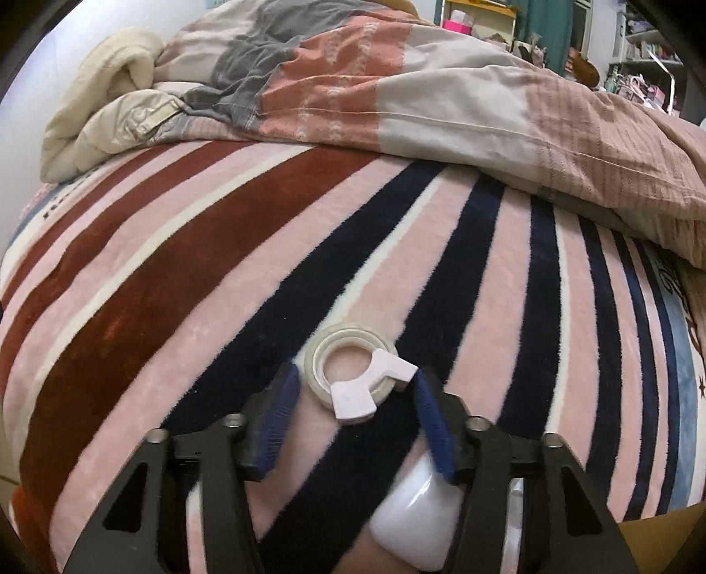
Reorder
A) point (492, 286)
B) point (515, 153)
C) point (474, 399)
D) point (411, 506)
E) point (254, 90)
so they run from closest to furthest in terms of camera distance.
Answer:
point (411, 506), point (474, 399), point (492, 286), point (515, 153), point (254, 90)

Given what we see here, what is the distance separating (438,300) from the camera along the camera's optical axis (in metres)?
0.15

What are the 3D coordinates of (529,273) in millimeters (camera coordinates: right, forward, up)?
(130, 167, 20)

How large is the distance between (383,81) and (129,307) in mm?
300

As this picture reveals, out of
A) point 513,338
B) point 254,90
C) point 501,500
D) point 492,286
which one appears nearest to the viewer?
point 501,500

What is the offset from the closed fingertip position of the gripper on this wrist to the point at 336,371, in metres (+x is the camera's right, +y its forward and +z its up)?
(-0.008, -0.007, 0.004)

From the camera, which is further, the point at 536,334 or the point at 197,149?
the point at 197,149

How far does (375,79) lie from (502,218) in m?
0.20

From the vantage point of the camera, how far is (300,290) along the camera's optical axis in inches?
5.81

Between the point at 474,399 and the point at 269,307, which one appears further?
the point at 269,307

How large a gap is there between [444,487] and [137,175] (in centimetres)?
41.9

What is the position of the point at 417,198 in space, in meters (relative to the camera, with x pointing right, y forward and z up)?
(0.055, 0.212, 0.086)

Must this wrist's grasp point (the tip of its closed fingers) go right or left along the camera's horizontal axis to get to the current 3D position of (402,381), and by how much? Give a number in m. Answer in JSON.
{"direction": "right", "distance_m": 0.020}

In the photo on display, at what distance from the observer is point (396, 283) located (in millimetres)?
154

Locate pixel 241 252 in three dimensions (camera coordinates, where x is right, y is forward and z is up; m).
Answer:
(-0.071, 0.163, 0.031)

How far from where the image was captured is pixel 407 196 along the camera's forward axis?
212mm

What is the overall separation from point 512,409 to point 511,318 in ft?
0.19

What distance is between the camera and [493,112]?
19.0 cm

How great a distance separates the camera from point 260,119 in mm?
270

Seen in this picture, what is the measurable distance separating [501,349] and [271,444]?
12.2cm

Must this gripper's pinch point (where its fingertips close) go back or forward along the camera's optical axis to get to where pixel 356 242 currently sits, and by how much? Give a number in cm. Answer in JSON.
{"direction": "forward", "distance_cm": 4.4}

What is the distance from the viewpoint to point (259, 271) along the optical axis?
15.4 centimetres

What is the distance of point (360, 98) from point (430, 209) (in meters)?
0.15

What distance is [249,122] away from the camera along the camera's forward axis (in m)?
0.27

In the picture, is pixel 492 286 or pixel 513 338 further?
pixel 492 286

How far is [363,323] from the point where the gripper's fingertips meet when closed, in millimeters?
27

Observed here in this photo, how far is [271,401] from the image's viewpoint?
0.09 meters
